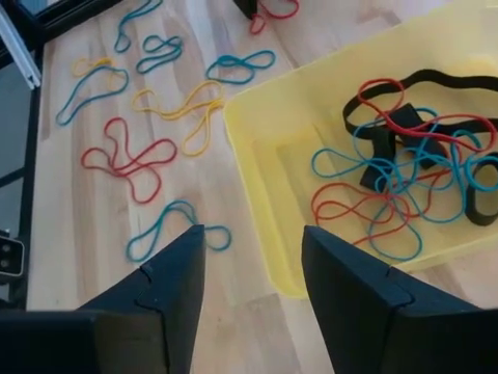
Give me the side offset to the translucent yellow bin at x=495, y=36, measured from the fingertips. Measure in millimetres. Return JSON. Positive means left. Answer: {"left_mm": -224}
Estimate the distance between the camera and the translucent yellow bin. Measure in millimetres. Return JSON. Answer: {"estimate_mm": 293}
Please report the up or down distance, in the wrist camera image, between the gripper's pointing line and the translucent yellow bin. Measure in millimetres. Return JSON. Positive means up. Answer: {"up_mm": 74}
